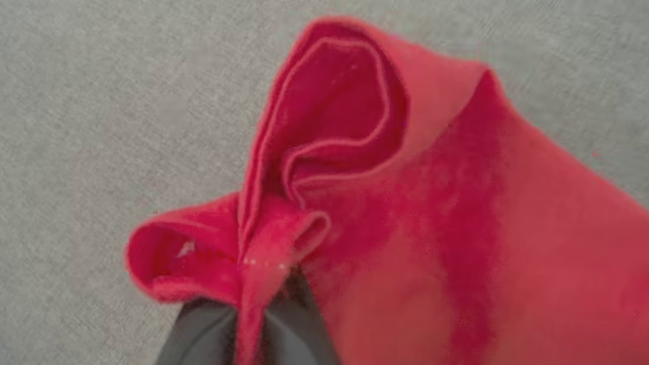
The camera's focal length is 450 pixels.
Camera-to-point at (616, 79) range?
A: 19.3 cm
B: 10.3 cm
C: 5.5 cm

A

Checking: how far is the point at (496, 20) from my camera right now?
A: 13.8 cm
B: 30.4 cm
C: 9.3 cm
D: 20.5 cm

D

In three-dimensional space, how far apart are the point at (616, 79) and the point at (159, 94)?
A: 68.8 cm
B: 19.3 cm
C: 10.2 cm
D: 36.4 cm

B

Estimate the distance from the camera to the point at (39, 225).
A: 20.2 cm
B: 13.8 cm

A

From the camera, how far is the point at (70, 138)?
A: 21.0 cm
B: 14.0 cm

A

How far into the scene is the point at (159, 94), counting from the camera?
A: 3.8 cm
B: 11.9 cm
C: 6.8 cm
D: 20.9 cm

D

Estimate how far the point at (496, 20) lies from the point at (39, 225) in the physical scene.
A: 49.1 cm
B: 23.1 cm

B

